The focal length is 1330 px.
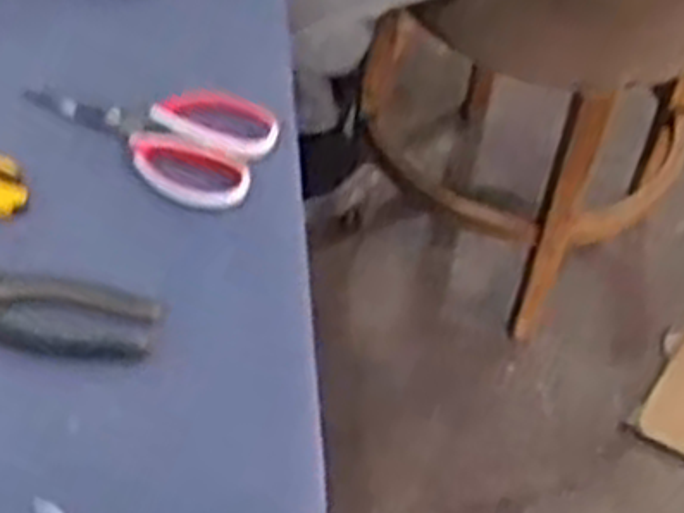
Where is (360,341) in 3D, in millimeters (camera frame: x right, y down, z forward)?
(25, 113, 1763)

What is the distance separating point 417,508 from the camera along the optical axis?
1617 millimetres

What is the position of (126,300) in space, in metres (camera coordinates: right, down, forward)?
(-0.141, 0.029, 0.866)

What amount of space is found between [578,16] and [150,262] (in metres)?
0.817

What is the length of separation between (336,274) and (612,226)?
0.382 metres

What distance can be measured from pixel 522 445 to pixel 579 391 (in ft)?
0.359

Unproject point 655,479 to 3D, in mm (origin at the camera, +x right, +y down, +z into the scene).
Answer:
(399, 285, 1700)

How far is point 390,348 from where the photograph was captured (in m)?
1.762

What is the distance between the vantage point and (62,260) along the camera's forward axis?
2.939ft

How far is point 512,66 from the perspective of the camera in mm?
1570

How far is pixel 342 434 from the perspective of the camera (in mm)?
1633

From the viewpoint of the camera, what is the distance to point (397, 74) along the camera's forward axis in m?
1.746

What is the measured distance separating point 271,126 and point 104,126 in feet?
0.402

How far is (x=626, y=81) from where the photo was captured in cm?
164.7

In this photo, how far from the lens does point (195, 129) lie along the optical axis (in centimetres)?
97.2

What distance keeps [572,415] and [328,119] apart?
1.636ft

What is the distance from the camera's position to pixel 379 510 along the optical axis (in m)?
1.597

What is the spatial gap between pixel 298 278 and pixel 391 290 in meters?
0.915
